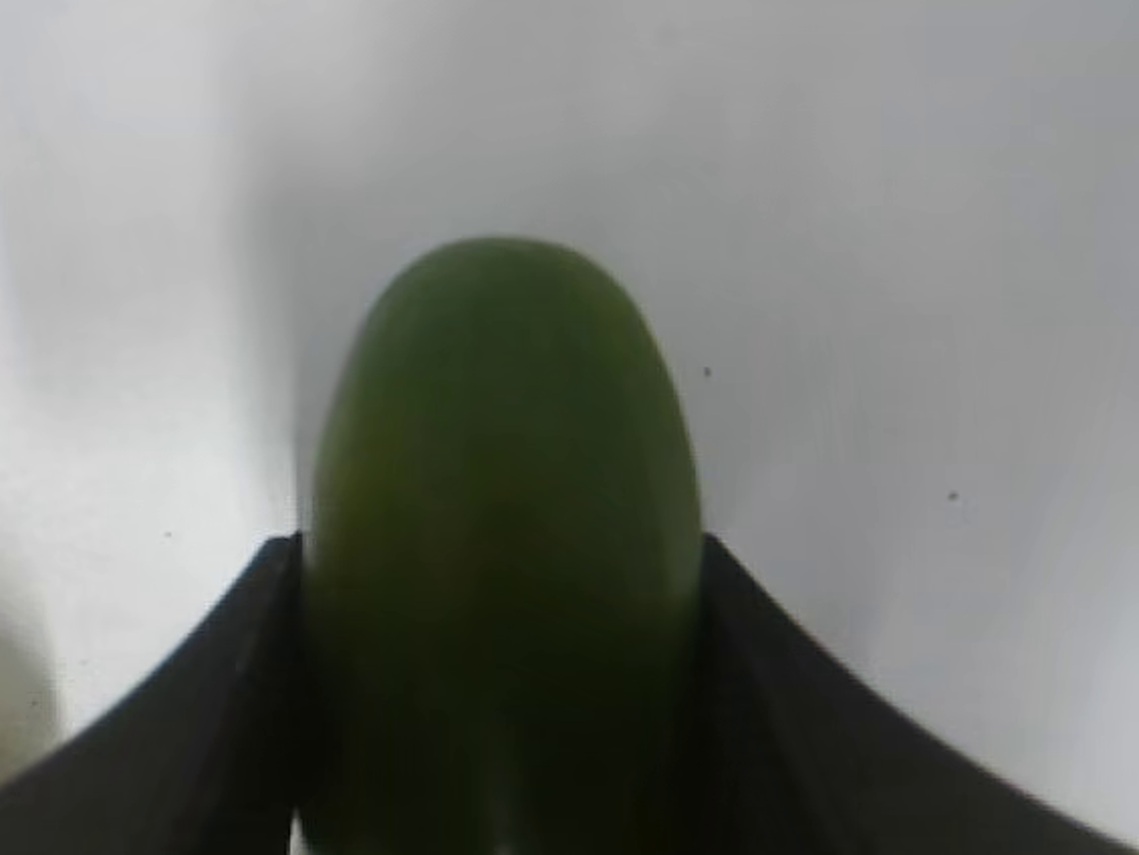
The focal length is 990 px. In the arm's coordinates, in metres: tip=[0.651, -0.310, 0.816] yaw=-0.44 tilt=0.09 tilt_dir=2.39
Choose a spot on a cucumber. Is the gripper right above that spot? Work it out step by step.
Cucumber: at (494, 551)
Spot straight below the gripper: (488, 602)
Gap right in the picture ≈ 0.002 m
Gap up in the picture ≈ 0.024 m
Picture right, in the arm's axes = (cos(yaw), sin(yaw)) = (cos(-0.44), sin(-0.44)) = (0.905, -0.426)
Picture up, in the arm's axes = (-sin(yaw), cos(yaw)) = (0.426, 0.905)
Move = gap right × picture right + gap up × picture up = 0.002 × (0.905, -0.426) + 0.024 × (0.426, 0.905) = (0.012, 0.021) m
Goal = tip + move = (0.651, -0.310) + (0.012, 0.021) = (0.663, -0.289) m
Distance to move = √(0.012² + 0.021²) = 0.024 m
Lined up (within 0.02 m)? 0.024 ≥ 0.02, so no
